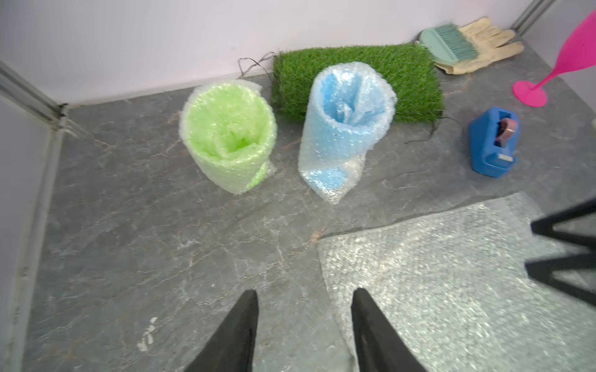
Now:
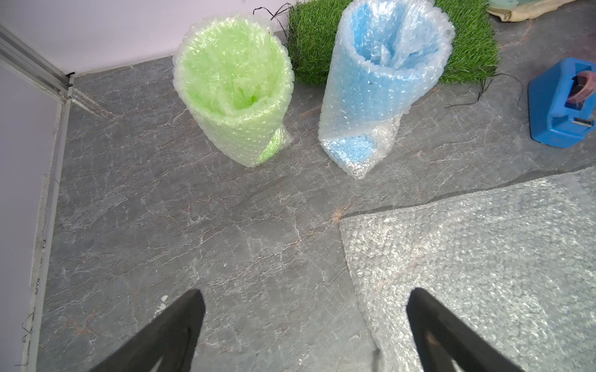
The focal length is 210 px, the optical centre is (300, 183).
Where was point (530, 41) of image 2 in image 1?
[469, 90]
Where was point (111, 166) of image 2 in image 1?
[104, 193]
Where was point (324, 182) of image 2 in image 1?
[304, 207]
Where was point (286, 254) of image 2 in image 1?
[269, 273]
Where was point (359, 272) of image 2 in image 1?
[335, 287]
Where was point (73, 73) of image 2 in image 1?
[66, 104]
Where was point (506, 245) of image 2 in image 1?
[455, 259]
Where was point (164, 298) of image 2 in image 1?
[153, 319]
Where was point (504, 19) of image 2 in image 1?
[448, 72]
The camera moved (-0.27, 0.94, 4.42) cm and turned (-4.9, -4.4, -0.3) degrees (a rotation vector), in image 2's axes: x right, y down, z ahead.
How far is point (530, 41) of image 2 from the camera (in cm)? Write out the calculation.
Match in image 1: (469, 90)
Lens distortion: small, but non-square pixels can throw off triangulation
Depth by eye: about 38.4 cm
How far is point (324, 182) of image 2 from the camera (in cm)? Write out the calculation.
Match in image 1: (304, 207)
Lens distortion: small
Corrected for the turn = (304, 207) rotated by (4.9, 4.4, 0.3) degrees = (320, 189)
Shift in y = 189 - 182 = 7 px, too small to triangulate
Depth by eye: about 31.6 cm
